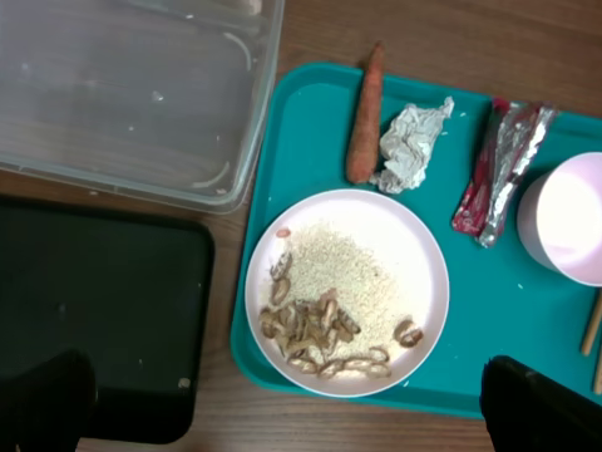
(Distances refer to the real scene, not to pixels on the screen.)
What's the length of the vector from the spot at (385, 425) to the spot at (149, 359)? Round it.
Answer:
23 centimetres
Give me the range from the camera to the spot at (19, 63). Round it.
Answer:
36 centimetres
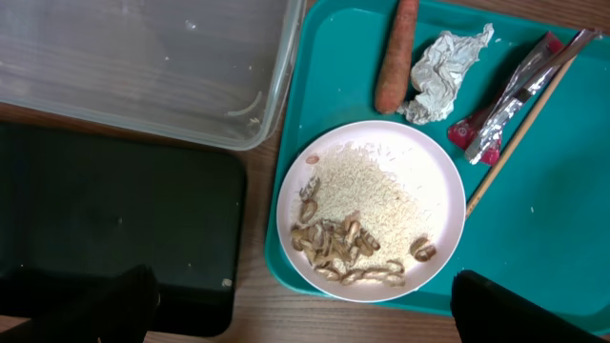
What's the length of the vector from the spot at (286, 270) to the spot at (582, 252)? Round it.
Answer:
33 centimetres
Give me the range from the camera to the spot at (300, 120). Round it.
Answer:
31 centimetres
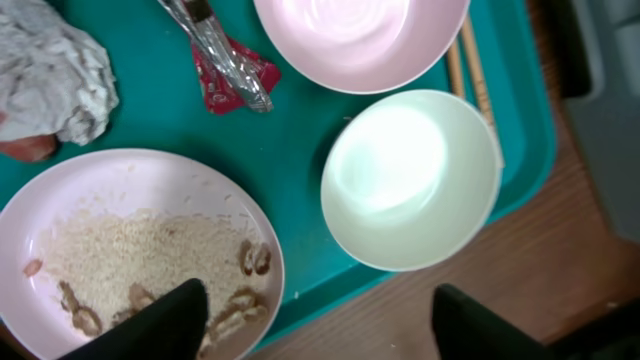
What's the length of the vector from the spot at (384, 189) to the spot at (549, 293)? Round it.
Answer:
21 centimetres
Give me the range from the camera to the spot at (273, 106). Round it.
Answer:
22 centimetres
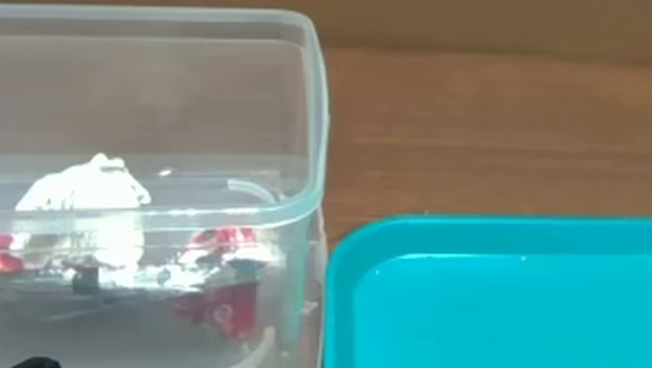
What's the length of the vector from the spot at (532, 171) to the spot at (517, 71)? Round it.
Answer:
15 centimetres
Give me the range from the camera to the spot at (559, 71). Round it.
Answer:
58 centimetres
